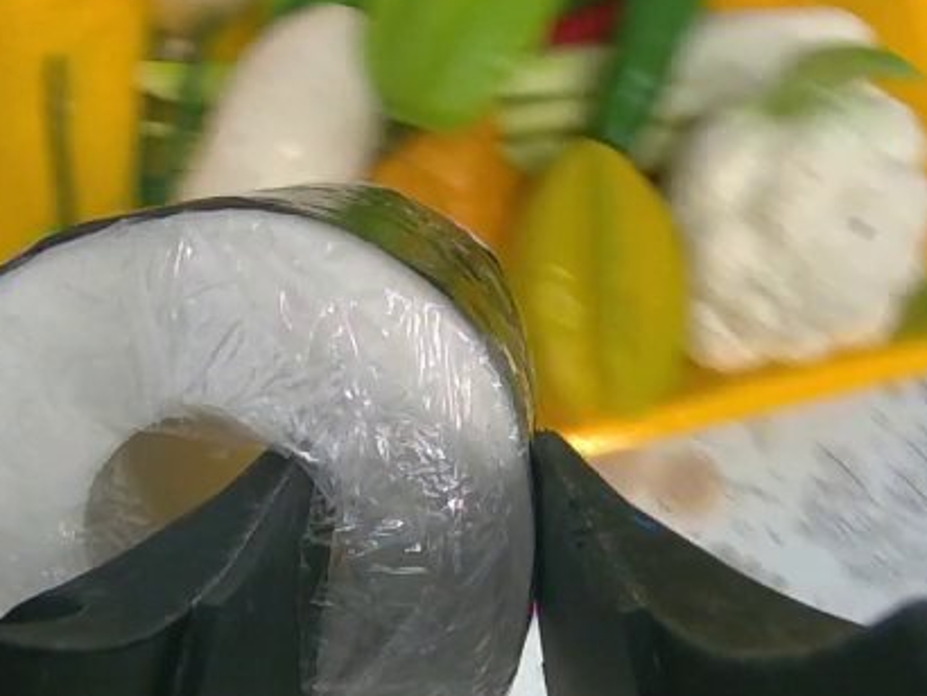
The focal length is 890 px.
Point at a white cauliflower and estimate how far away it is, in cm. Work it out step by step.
Position in the image: (808, 213)
Edge pixels: (793, 113), (825, 353)
Apparent size = sqrt((825 - 793)^2 + (353 - 113)^2) = 242 px
Actual size: about 8.9 cm
Distance = focal length * actual size / apparent size = 890 * 8.9 / 242 = 32.7 cm
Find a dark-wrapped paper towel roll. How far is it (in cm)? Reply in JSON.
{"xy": [335, 322], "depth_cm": 12.1}
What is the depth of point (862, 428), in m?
0.39
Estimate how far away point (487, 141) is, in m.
0.32
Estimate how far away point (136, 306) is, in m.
0.12
